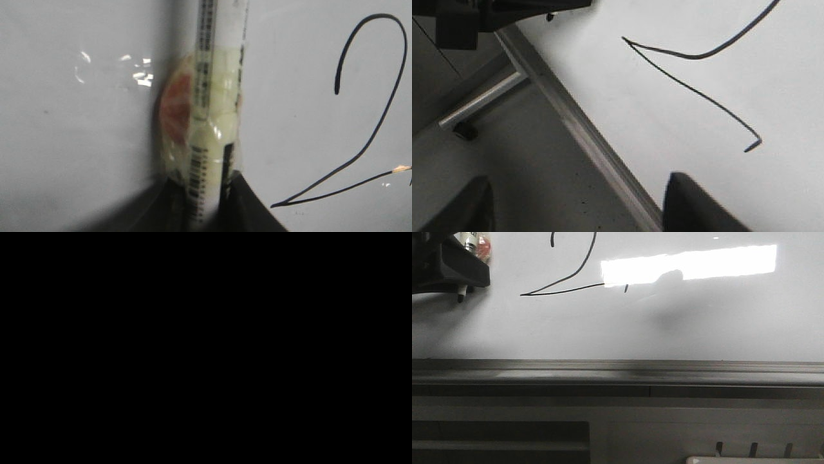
How far do the arm's fingertips sit from the digit at pixel x=719, y=53? (in inches) Answer: Roughly 5.6 in.
